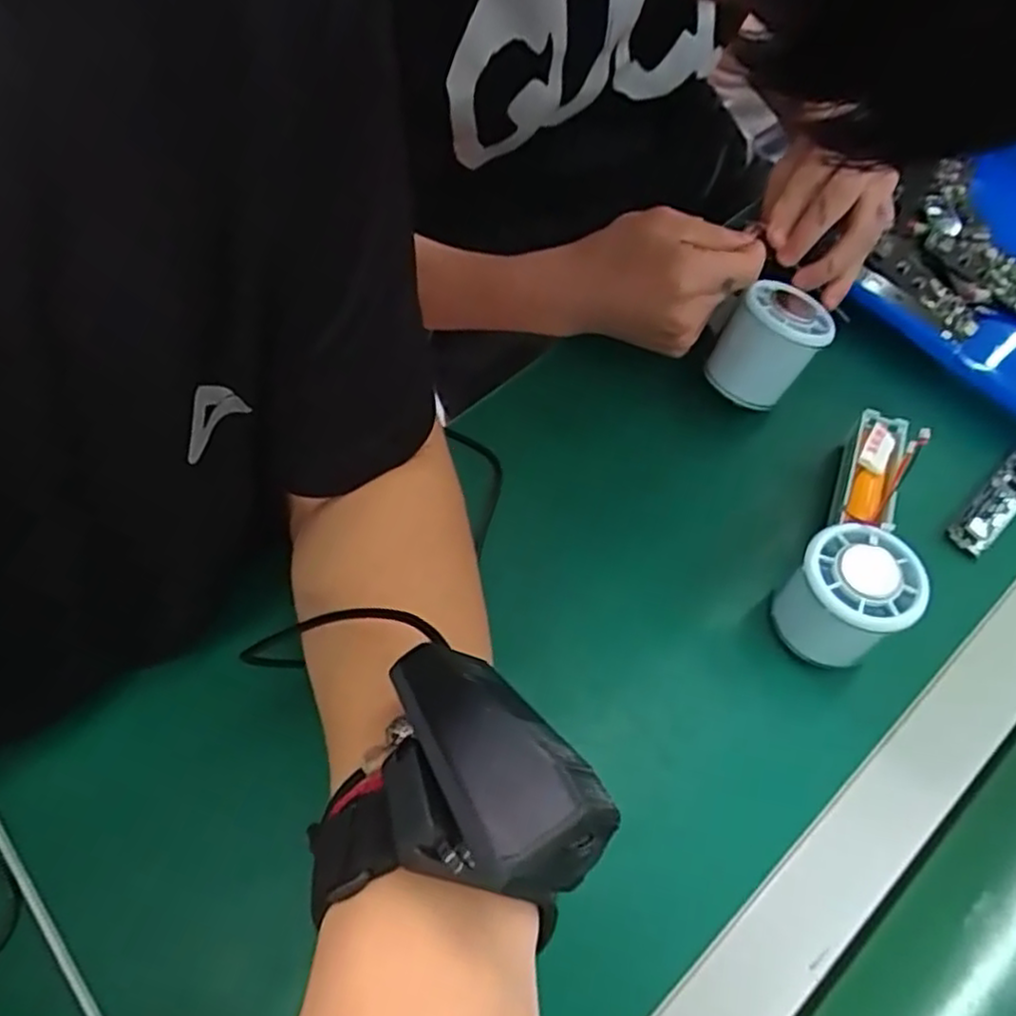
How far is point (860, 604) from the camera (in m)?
0.34
